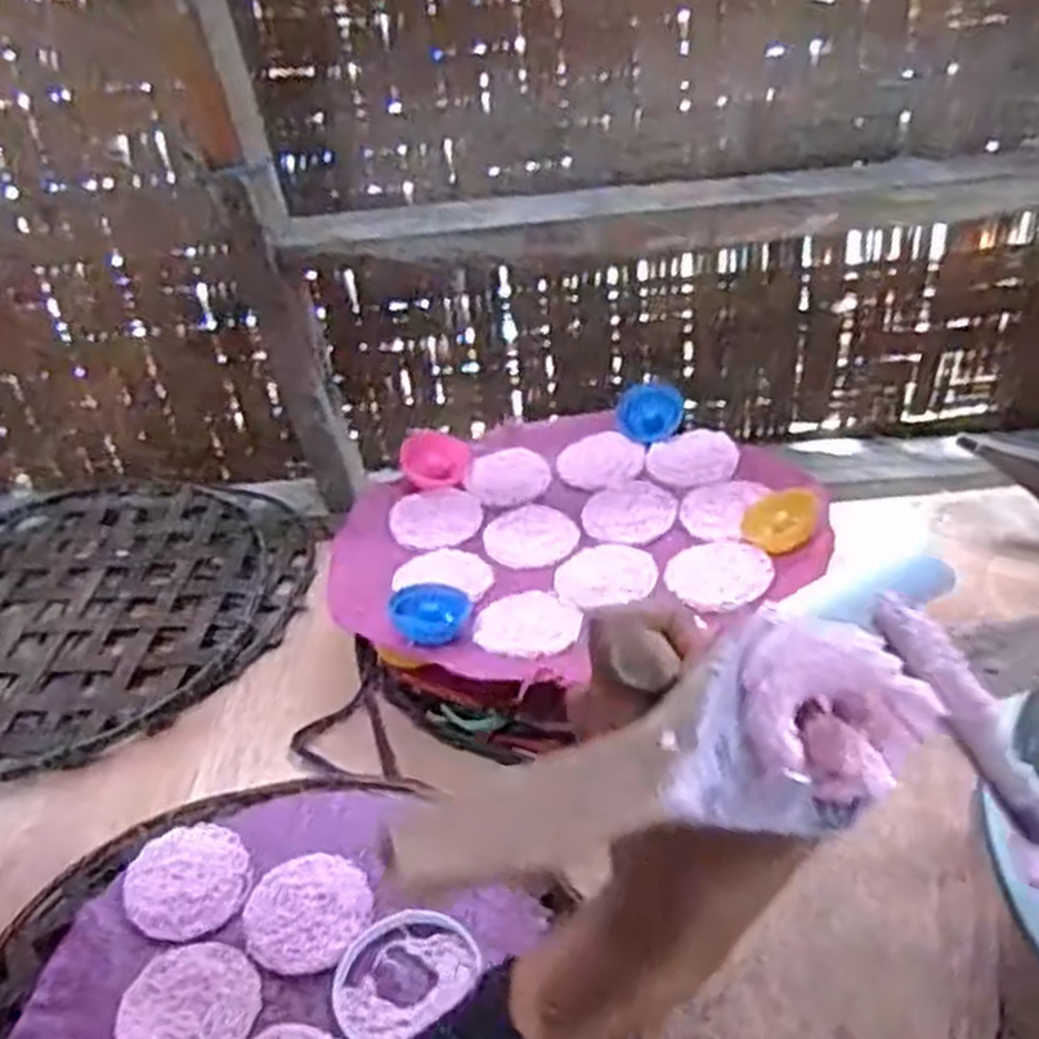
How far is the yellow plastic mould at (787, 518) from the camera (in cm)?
79.0
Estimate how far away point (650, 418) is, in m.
0.92
